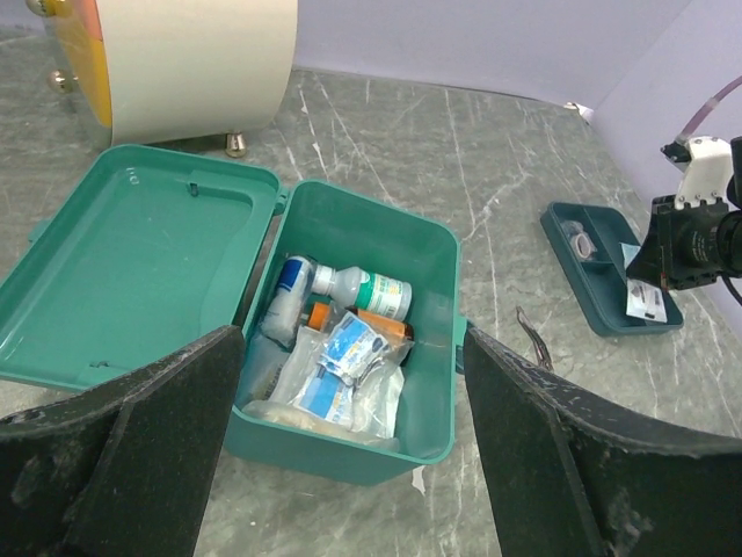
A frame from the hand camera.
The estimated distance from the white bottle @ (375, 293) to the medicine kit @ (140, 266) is 210 mm.
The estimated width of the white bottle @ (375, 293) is 35 mm.
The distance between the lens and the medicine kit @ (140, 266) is 345 mm.
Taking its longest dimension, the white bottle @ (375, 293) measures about 98 mm.
